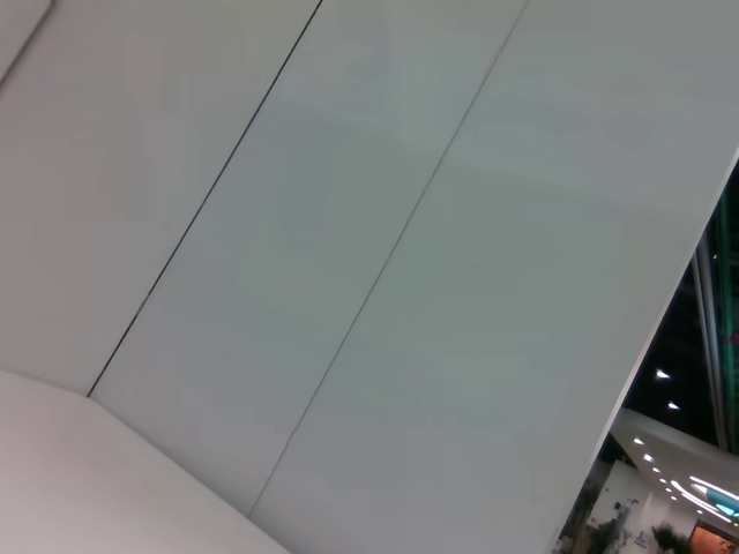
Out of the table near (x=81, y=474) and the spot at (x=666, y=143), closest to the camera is the table near (x=81, y=474).
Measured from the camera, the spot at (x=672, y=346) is 531.1 cm away.
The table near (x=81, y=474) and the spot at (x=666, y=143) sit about 85.8 cm from each other.
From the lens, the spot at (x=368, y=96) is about 123.7 cm away.
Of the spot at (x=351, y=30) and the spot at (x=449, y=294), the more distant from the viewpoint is the spot at (x=351, y=30).
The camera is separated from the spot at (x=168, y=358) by 120.0 cm.
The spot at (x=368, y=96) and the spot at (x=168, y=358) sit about 57.2 cm from each other.
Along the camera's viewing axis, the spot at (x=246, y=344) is 114.4 cm out.
